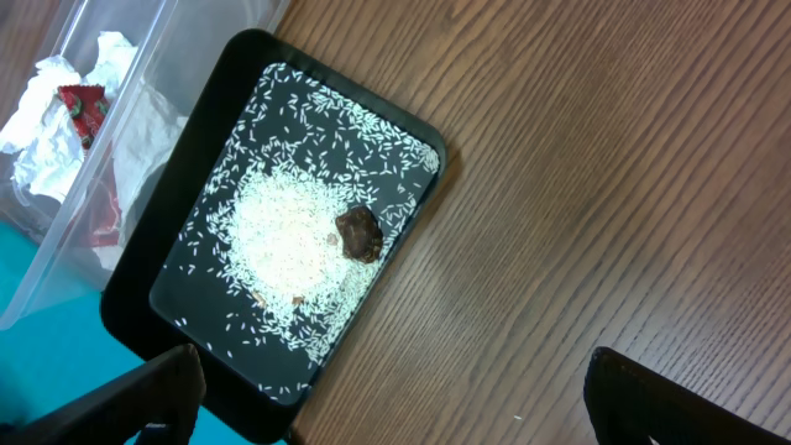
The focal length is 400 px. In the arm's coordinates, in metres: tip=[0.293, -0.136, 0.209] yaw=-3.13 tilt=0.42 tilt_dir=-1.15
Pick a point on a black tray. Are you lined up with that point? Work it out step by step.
Black tray: at (152, 294)
Where the gripper would land: (442, 253)
Gap right in the image ≈ -0.257 m
Gap up in the image ≈ -0.046 m
Image right, in the arm's axes = (cos(yaw), sin(yaw)) = (cos(-3.13), sin(-3.13)) = (-1.000, -0.012)
Image up, in the arm's axes = (-sin(yaw), cos(yaw)) = (0.012, -1.000)
Move = gap right * image right + gap up * image up = -0.257 * (-1.000, -0.012) + (-0.046) * (0.012, -1.000) = (0.256, 0.049) m
New position = tip + move = (0.293, -0.136) + (0.256, 0.049) = (0.549, -0.087) m
Distance to move = sqrt(0.256^2 + 0.049^2) = 0.261 m
Lined up (within 0.02 m)? 0.261 >= 0.02, so no
